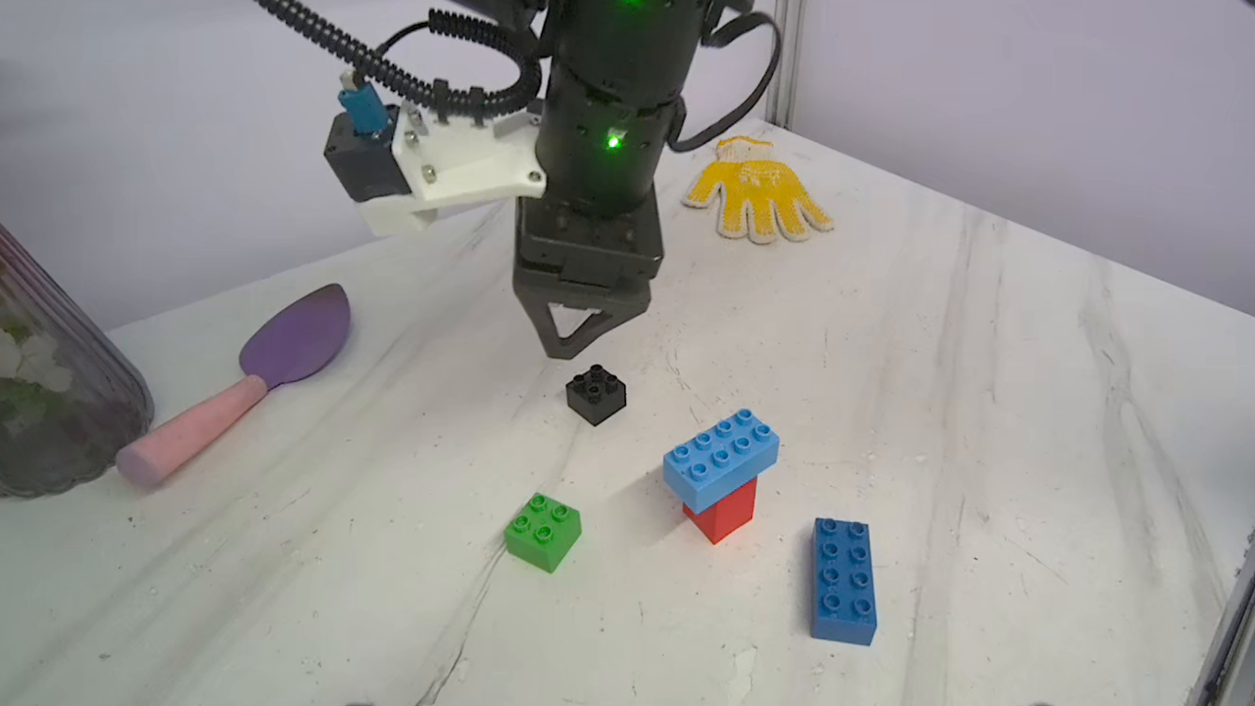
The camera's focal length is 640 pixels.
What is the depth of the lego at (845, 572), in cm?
35.7
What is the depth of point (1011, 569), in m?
0.394
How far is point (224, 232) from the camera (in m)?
0.555
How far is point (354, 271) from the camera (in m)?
0.596
